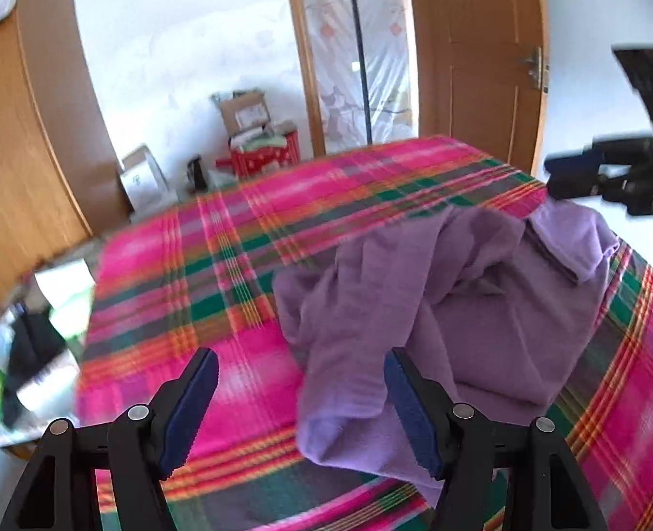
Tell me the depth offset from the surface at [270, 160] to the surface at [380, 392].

-100.0 centimetres

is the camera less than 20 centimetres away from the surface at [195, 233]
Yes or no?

no

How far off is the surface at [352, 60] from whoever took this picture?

146.3 centimetres

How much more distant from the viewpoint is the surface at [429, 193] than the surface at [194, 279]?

10.5 centimetres

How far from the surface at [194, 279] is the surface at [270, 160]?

93.6 centimetres

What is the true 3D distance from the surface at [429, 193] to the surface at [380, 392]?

36.0 centimetres

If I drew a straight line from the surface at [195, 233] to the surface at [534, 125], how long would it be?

124.2 centimetres

